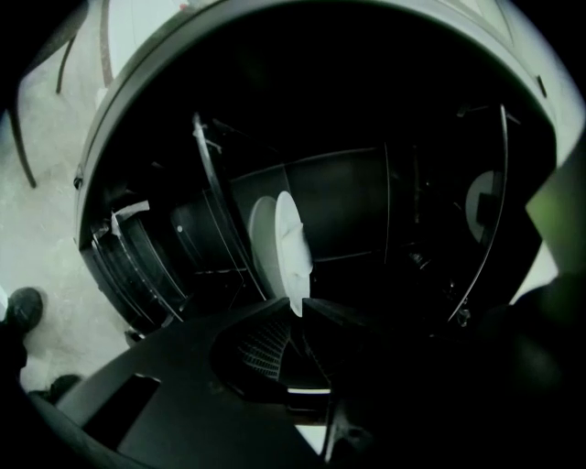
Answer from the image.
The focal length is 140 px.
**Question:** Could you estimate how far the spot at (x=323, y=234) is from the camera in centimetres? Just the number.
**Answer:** 32.7

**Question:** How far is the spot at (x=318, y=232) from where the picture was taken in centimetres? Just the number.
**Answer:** 32.7

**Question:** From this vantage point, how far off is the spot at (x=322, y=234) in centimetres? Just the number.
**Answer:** 32.9

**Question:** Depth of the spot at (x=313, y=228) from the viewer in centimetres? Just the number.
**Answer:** 32.3

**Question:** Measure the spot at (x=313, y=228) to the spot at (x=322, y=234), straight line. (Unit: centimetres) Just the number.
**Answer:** 2.8

